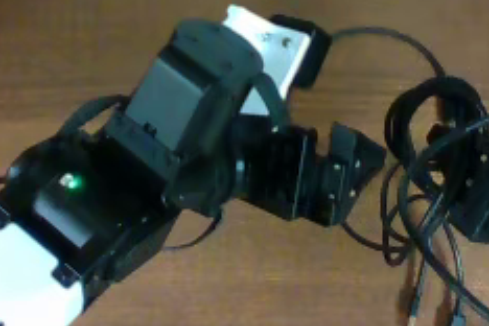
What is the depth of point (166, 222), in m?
0.529
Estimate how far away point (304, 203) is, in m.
0.629
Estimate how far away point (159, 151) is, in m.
0.536
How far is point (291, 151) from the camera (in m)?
0.623
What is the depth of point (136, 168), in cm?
54.6
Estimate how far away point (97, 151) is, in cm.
55.7
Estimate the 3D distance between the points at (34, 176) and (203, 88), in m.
0.102
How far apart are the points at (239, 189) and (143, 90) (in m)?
0.121
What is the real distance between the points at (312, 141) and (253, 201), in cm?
6.5
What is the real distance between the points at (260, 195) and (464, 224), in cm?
14.0
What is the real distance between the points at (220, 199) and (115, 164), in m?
0.089
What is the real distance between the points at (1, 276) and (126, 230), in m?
0.067
